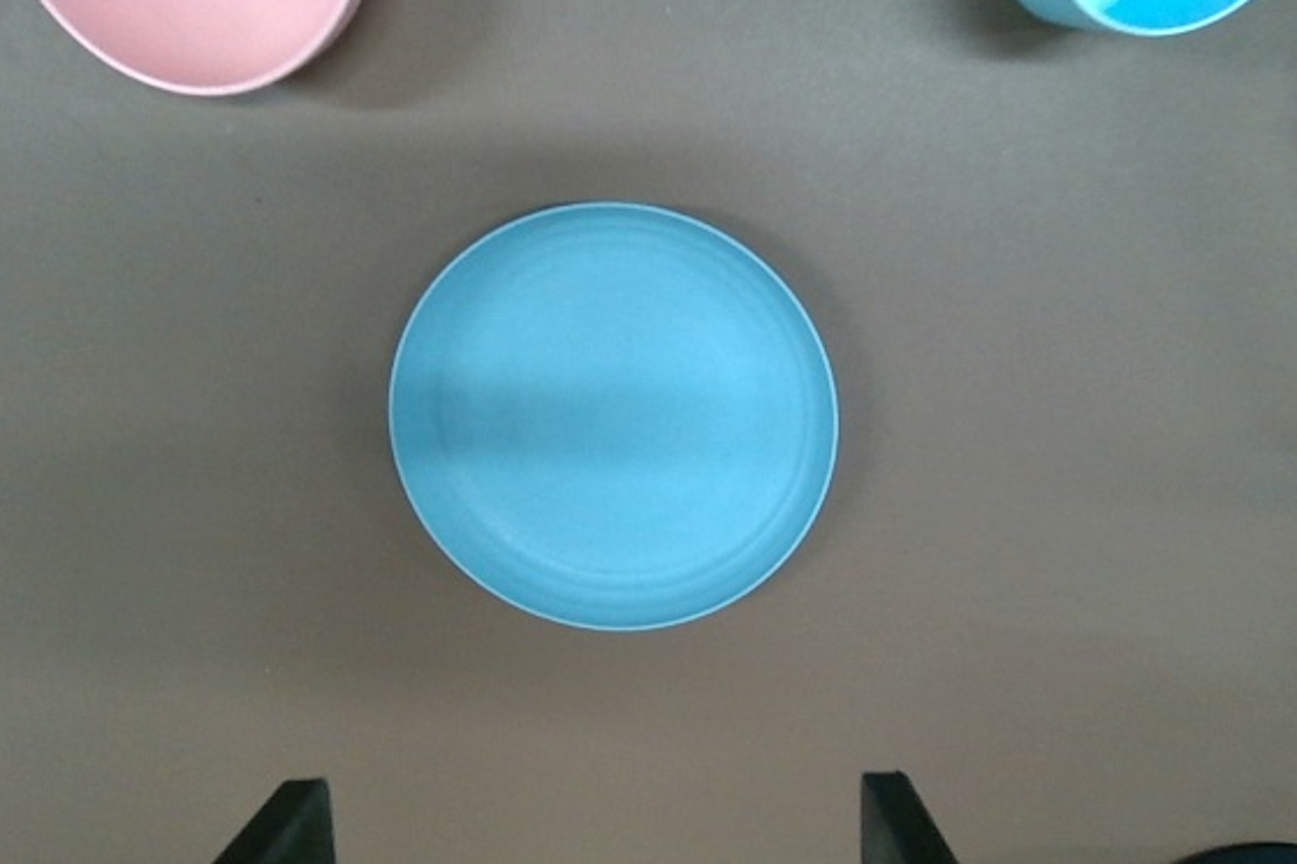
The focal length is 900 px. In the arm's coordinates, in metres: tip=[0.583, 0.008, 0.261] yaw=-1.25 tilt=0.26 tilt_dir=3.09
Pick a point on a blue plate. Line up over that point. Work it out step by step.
Blue plate: at (614, 418)
Going straight down, the gripper lands at: (683, 387)
Error right in the image ≈ -0.033 m
Error up in the image ≈ -0.016 m
Image right, in the arm's axes = (cos(yaw), sin(yaw)) = (cos(-1.25), sin(-1.25)) = (0.315, -0.949)
Image up, in the arm's axes = (-sin(yaw), cos(yaw)) = (0.949, 0.315)
Move = error right * image right + error up * image up = -0.033 * (0.315, -0.949) + (-0.016) * (0.949, 0.315) = (-0.026, 0.026) m
Goal = tip + move = (0.583, 0.008) + (-0.026, 0.026) = (0.557, 0.034) m
Length of the move = sqrt((-0.026)^2 + 0.026^2) = 0.037 m
Lined up to begin with (within 0.02 m)? 0.037 >= 0.02, so no
